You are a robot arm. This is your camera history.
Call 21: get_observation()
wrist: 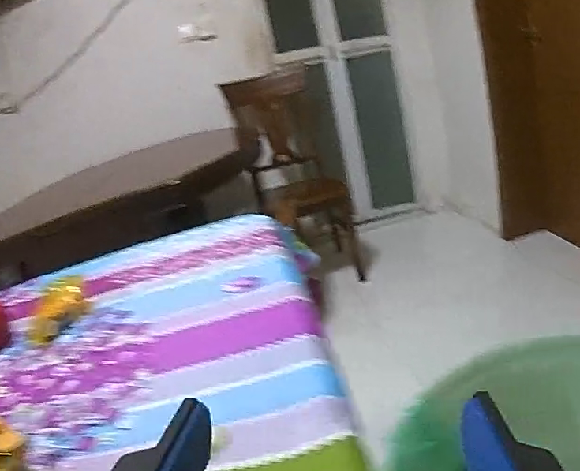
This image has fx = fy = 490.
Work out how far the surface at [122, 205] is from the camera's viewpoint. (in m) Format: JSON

{"answer_m": 1.22}

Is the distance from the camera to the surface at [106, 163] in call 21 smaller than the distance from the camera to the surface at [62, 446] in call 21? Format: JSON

{"answer": false}

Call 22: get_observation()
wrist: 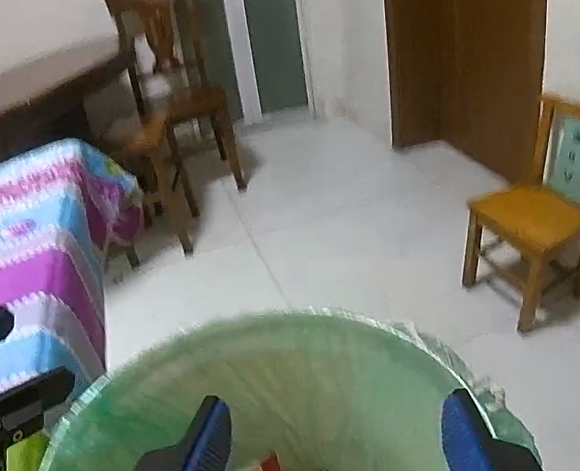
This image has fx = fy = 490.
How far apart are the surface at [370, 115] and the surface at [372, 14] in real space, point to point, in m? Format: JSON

{"answer_m": 0.50}

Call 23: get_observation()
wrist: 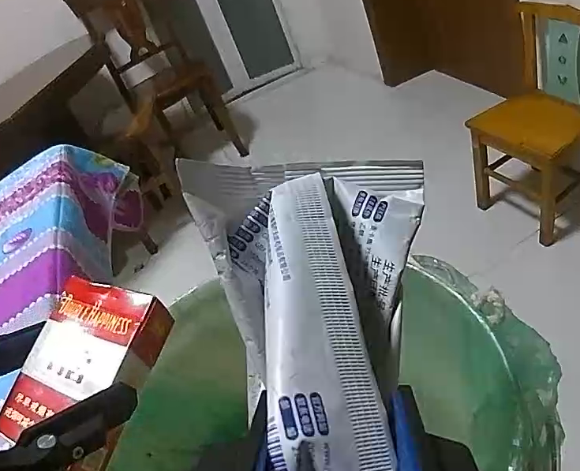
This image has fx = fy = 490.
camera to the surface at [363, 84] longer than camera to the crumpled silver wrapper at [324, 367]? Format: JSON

{"answer": true}

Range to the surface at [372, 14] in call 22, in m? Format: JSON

{"answer_m": 1.89}

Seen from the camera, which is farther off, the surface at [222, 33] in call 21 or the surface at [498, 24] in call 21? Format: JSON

{"answer": "surface at [222, 33] in call 21"}

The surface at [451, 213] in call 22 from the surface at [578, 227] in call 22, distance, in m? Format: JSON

{"answer_m": 0.60}

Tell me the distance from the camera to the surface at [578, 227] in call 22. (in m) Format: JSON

{"answer_m": 0.98}

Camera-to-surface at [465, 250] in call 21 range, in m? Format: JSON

{"answer_m": 2.01}

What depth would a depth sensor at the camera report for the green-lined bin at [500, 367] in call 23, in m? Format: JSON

{"answer_m": 0.18}

